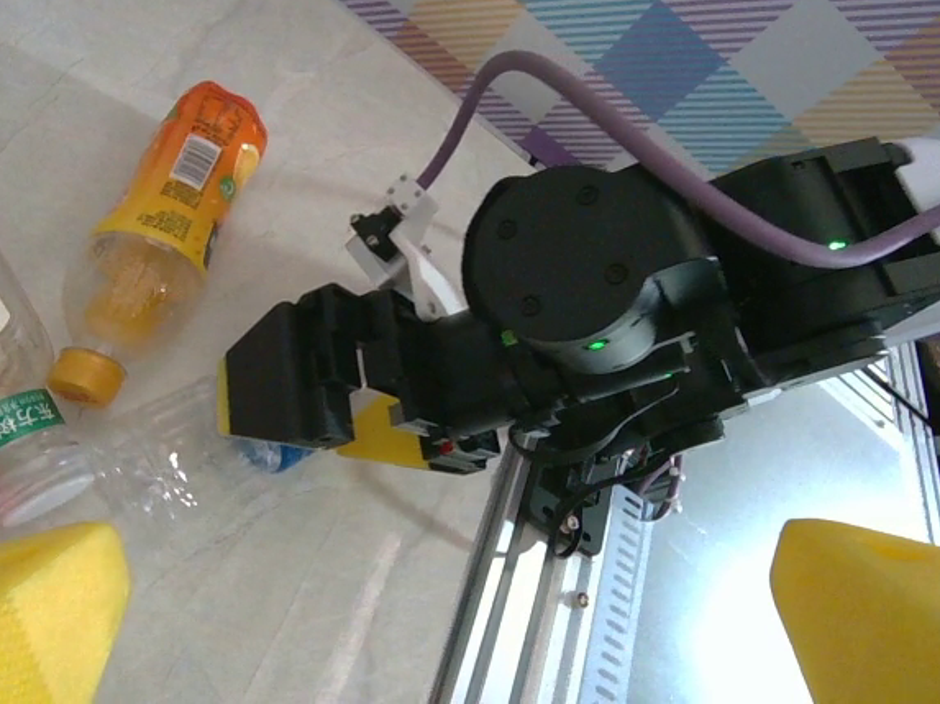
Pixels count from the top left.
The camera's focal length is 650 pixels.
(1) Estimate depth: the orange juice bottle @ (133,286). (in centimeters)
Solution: 33.9
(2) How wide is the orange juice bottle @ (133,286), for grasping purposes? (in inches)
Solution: 2.3
